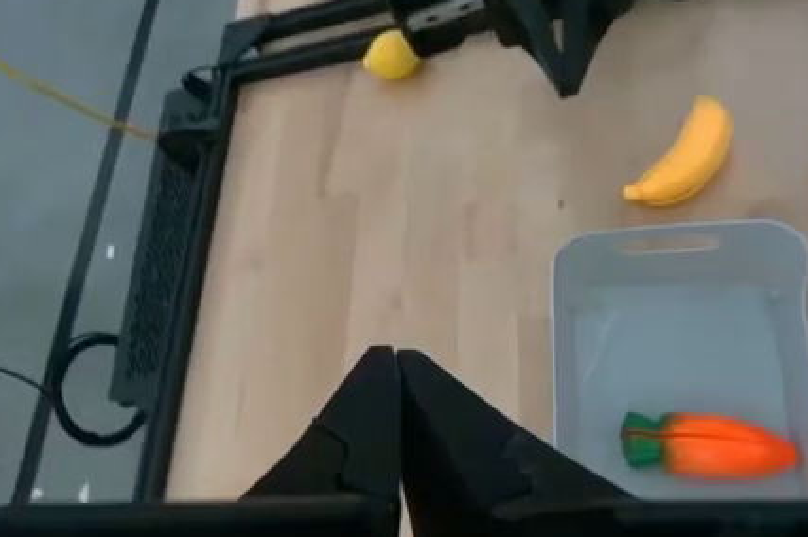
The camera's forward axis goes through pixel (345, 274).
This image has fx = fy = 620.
### Can you work out the 3D position of the yellow banana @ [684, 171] relative to the camera? Please use x forward, y right, z down and give the numbers in mm.
(434, 241, -74)

### Output the position of the orange carrot relative to the camera: x, y, z in mm, axes x forward, y right, z down.
(359, 215, 102)

